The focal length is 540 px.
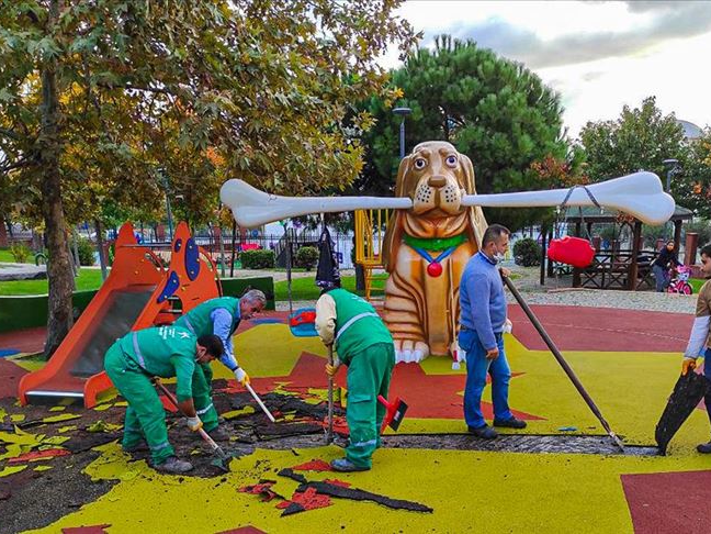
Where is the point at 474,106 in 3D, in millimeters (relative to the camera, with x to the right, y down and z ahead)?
(3169, -4279, 14389)

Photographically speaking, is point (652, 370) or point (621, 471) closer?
point (621, 471)

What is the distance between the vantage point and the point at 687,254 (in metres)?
21.4

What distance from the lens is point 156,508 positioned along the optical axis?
12.2 ft

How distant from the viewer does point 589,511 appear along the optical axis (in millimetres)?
3562

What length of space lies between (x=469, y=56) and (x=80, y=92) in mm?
10213

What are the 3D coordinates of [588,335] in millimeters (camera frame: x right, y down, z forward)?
(3999, 1177, 9274)

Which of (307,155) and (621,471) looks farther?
(307,155)

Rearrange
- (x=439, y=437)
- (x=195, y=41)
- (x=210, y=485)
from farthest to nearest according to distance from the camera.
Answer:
(x=195, y=41), (x=439, y=437), (x=210, y=485)

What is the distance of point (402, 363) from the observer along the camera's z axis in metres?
7.33

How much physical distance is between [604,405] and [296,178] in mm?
4843

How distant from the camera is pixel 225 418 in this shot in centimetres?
548

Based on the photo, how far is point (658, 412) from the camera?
536 centimetres

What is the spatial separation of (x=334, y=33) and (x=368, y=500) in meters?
7.29

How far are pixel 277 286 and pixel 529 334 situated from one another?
10414mm

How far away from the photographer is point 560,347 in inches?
329

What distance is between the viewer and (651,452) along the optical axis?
443 cm

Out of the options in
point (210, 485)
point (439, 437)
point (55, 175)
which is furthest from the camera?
point (55, 175)

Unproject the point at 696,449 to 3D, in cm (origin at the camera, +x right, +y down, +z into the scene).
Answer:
(282, 151, 447)

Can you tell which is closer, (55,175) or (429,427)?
(429,427)

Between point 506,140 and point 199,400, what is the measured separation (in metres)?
11.5

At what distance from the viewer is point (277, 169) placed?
7553 mm

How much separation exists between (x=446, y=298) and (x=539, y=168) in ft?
27.5
